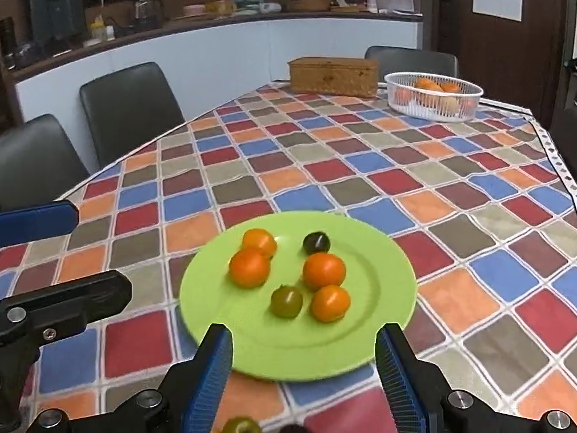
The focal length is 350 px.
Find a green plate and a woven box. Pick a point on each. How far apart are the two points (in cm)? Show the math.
Green plate: at (300, 349), depth ≈ 26.9 cm
Woven box: at (332, 76), depth ≈ 92.0 cm
Offset across the image ≈ 54.7 cm
Depth offset = 92.0 - 26.9 = 65.1 cm
Straight-line distance = √(offset across the image² + depth offset²) = √(54.7² + 65.1²) = 85.0 cm
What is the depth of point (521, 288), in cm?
31.9
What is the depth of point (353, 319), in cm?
29.7
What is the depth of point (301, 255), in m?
0.371
